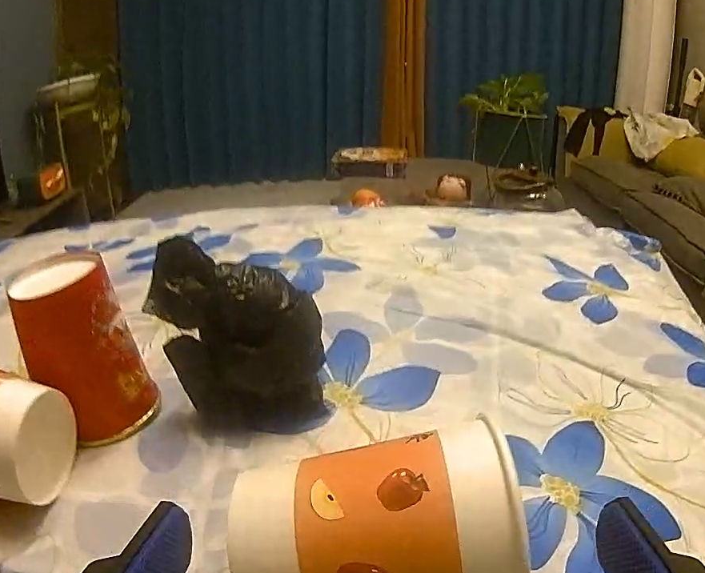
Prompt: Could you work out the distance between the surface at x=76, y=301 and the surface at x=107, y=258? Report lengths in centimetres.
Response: 27.5 centimetres

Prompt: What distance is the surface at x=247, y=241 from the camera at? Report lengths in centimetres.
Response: 45.7 centimetres

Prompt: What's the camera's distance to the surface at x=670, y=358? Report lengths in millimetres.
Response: 280 millimetres

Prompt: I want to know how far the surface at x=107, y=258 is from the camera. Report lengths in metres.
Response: 0.447 metres

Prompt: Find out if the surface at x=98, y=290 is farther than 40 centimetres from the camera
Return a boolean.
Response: False

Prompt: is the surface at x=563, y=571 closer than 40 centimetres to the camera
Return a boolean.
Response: True

